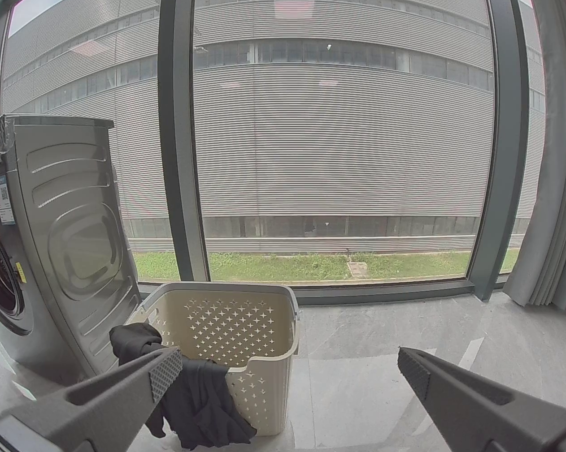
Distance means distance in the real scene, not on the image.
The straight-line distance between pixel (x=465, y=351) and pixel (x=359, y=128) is 99.3cm.
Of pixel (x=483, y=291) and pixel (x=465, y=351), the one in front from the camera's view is pixel (x=465, y=351).
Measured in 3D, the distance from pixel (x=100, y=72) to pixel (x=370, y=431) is 170.6cm.
